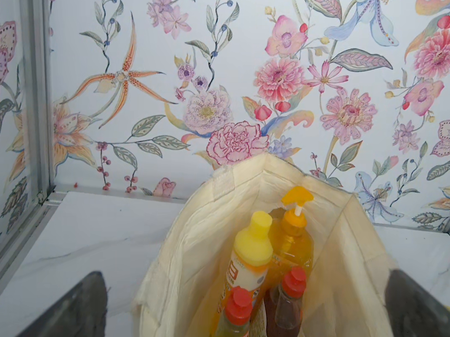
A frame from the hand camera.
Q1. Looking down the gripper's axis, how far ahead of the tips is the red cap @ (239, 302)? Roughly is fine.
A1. 13 centimeters

